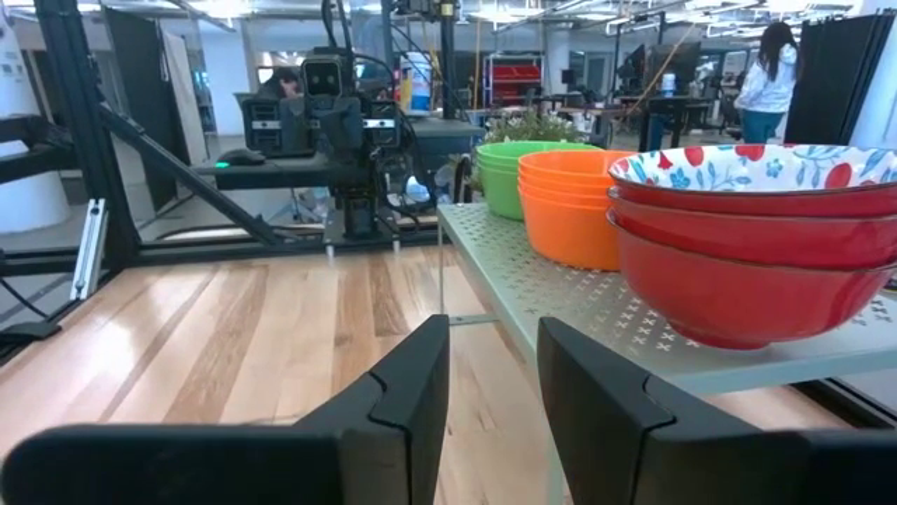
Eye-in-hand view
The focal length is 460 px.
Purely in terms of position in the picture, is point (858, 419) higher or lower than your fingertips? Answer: Lower.
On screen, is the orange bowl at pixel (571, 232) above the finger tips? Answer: Yes.
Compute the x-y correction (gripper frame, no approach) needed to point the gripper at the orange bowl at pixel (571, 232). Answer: 7.1 cm to the right, then 3.7 cm down.
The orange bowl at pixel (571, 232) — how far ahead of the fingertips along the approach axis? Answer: 19.7 cm.
